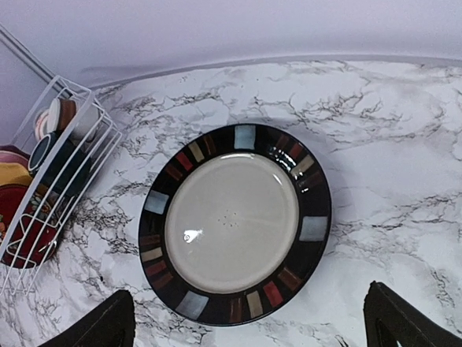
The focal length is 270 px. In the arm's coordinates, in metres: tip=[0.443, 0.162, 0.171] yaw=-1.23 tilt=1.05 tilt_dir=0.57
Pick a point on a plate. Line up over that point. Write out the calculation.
Plate: pixel (233, 231)
Spot straight below the gripper: (311, 310)
Gap right in the image ≈ -0.074 m
Gap up in the image ≈ 0.086 m
Image right, in the arm's axes = (cos(yaw), sin(yaw)) = (cos(-1.23), sin(-1.23)) = (0.334, -0.942)
Image up, in the arm's axes = (-sin(yaw), cos(yaw)) = (0.942, 0.334)
Move = gap right · image right + gap up · image up = -0.074 · (0.334, -0.942) + 0.086 · (0.942, 0.334) = (0.056, 0.098) m
Goal = tip + move = (0.443, 0.162) + (0.056, 0.098) = (0.499, 0.260) m
Distance to move = √(0.056² + 0.098²) = 0.113 m
Lined up before the move (within 0.02 m)? 0.113 ≥ 0.02, so no
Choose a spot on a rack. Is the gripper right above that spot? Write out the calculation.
Rack: pixel (102, 138)
Spot straight below the gripper: (311, 310)
Gap right in the image ≈ -0.287 m
Gap up in the image ≈ 0.241 m
Image right, in the arm's axes = (cos(yaw), sin(yaw)) = (cos(-1.23), sin(-1.23)) = (0.334, -0.942)
Image up, in the arm's axes = (-sin(yaw), cos(yaw)) = (0.942, 0.334)
Move = gap right · image right + gap up · image up = -0.287 · (0.334, -0.942) + 0.241 · (0.942, 0.334) = (0.131, 0.351) m
Goal = tip + move = (0.443, 0.162) + (0.131, 0.351) = (0.574, 0.513) m
Distance to move = √(0.131² + 0.351²) = 0.375 m
Lined up (within 0.02 m)? 0.375 ≥ 0.02, so no
